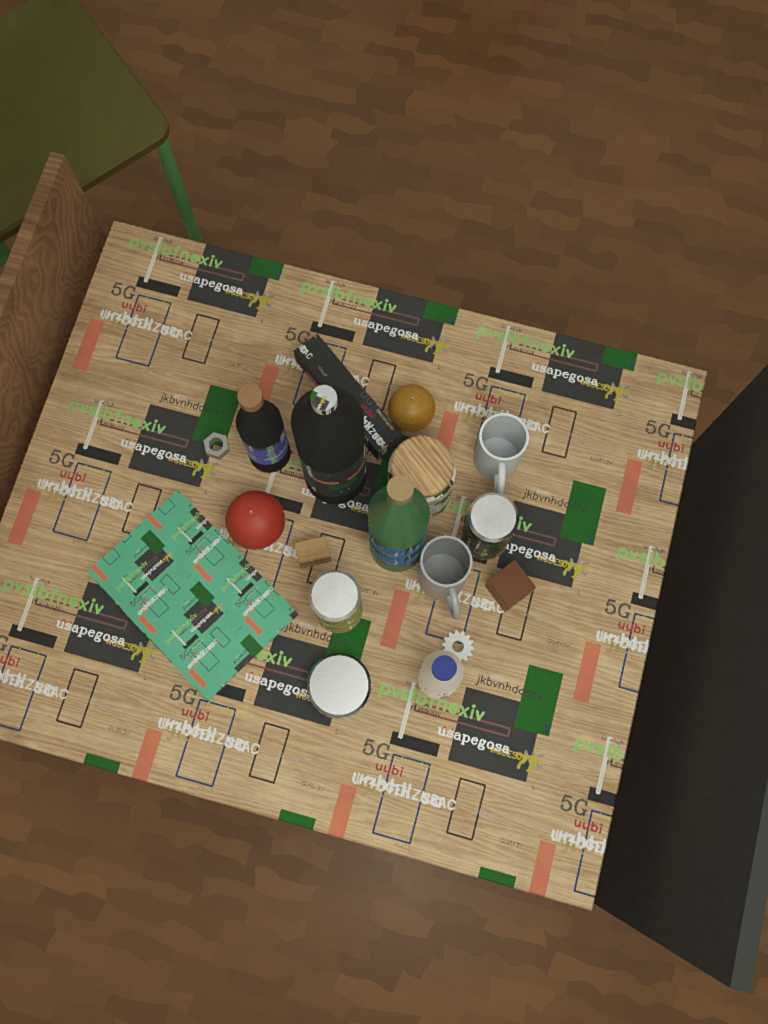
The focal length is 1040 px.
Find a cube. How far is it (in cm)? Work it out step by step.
Location: (510, 586)
Endpoints: (494, 597), (525, 574)
Apparent span = sqrt((525 - 494)**2 + (597 - 574)**2) = 39 px
Actual span ~ 5.2 cm
Distance = focal length * actual span / apparent span = 1040 * 5.2 / 39 = 138.7 cm
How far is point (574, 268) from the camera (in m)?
2.45
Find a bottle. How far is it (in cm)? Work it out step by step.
Location: (398, 525)
Endpoints: (368, 523), (428, 523)
Apparent span = 428 - 368 = 60 px
Actual span ~ 7.2 cm
Distance = focal length * actual span / apparent span = 1040 * 7.2 / 60 = 124.8 cm
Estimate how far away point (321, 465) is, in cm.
128.1
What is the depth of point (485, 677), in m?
1.40
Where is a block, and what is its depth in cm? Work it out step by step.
Location: (312, 552)
Endpoints: (297, 555), (328, 548)
Apparent span = sqrt((328 - 297)**2 + (555 - 548)**2) = 32 px
Actual span ~ 4.2 cm
Distance = focal length * actual span / apparent span = 1040 * 4.2 / 32 = 136.5 cm
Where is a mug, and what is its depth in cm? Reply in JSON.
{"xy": [445, 569], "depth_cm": 143.6}
